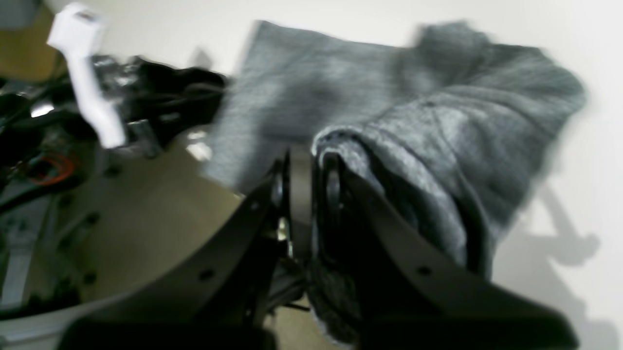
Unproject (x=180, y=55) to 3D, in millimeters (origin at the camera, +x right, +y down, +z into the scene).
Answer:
(-174, -157, 349)

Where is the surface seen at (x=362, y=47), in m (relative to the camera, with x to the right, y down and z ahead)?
(0.046, -0.119, 0.247)

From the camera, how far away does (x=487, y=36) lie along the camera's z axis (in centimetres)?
21.1

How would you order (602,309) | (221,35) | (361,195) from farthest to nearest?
1. (221,35)
2. (602,309)
3. (361,195)

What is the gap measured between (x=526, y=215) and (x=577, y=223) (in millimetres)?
30

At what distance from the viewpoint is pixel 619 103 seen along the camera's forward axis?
17.8 cm

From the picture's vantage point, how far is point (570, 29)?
0.193 m

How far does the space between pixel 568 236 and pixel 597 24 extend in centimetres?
15.4

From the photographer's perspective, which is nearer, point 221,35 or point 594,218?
point 594,218

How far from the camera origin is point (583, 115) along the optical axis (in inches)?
7.31

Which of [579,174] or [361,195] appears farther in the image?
[579,174]

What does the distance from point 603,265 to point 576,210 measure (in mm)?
38

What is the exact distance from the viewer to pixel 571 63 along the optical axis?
0.625ft

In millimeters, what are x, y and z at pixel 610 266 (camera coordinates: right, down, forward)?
(196, 60, 172)

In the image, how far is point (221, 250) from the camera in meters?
0.066

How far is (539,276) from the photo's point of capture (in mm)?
186

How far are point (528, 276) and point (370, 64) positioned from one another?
208mm

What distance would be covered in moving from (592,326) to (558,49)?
195mm

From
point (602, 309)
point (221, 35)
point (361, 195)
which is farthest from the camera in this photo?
point (221, 35)

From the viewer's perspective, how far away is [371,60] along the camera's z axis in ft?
0.794

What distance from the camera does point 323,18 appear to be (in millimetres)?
269

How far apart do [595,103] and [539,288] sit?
0.446ft

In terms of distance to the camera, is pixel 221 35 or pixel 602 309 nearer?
pixel 602 309
